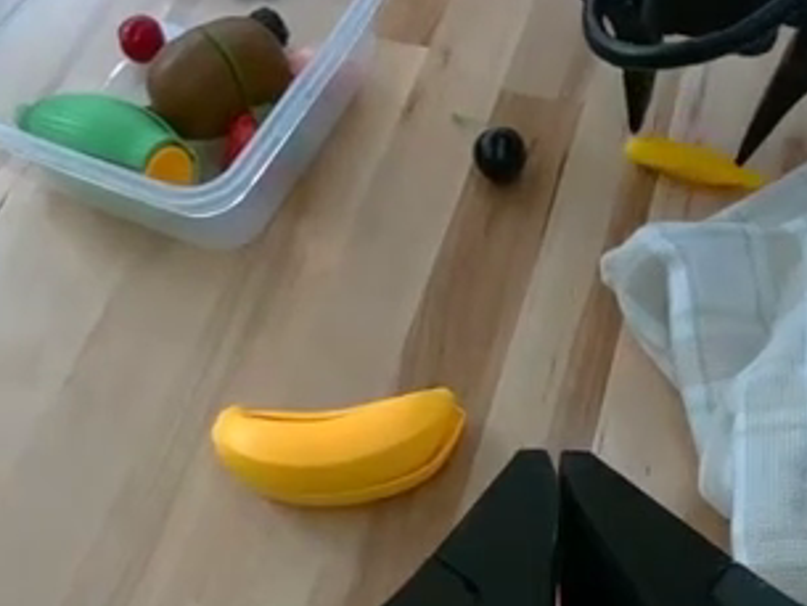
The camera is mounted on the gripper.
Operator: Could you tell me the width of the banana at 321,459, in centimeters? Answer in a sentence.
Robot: From the image, the width of the banana at 321,459 is estimated at 3 cm.
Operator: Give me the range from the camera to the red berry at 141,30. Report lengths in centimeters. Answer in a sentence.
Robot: The red berry at 141,30 sits 42 cm from the camera.
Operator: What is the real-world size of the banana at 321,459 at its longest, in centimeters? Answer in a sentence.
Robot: A ruler laid along the banana at 321,459 would read about 9 cm.
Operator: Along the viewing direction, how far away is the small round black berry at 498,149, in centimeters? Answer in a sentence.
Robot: The z-distance from the camera to the small round black berry at 498,149 is 40 cm.
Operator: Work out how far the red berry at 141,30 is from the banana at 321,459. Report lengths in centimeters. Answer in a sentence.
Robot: distance from the red berry at 141,30 to the banana at 321,459 is roughly 25 cm
